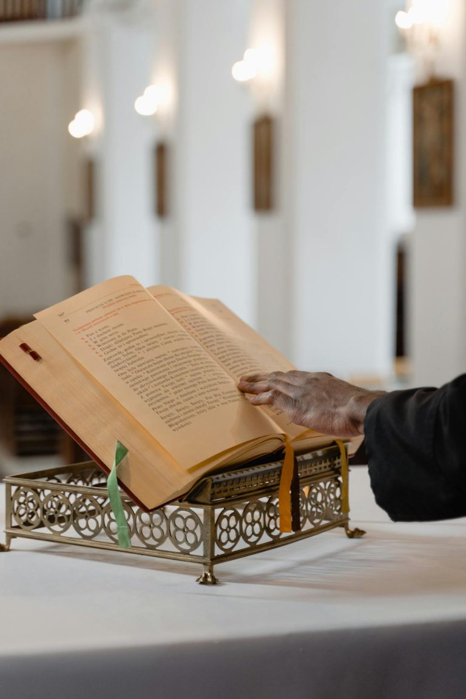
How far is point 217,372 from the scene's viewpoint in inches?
55.5

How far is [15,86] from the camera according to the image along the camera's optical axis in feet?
43.5

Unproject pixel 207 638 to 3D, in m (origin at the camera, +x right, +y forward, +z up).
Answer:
(-0.03, 1.02, -0.32)

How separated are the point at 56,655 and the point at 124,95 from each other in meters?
11.6

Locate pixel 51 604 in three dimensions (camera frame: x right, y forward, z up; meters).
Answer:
(-0.23, 1.16, -0.32)

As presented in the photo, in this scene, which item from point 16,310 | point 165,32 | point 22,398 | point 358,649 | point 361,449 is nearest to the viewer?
point 358,649

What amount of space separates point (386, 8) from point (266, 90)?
47.3 inches

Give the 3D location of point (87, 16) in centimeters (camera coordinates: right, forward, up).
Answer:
(-195, 1239, 447)

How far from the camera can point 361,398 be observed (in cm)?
130

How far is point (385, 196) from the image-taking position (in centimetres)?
768

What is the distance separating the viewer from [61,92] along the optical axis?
13438 millimetres

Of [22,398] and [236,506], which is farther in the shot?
[22,398]

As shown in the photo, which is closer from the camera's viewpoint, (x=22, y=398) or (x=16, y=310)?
(x=22, y=398)

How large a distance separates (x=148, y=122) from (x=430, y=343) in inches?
230

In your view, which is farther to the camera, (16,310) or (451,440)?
(16,310)

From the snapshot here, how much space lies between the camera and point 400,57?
40.7ft

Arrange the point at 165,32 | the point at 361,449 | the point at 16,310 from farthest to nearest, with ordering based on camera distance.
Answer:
the point at 16,310, the point at 165,32, the point at 361,449

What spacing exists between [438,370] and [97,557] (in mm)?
4539

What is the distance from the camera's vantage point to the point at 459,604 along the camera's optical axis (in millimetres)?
1146

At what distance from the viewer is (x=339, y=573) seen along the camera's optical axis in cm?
131

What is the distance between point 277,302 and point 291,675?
6785 millimetres

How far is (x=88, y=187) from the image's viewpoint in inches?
503

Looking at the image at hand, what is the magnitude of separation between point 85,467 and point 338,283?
6.16 m
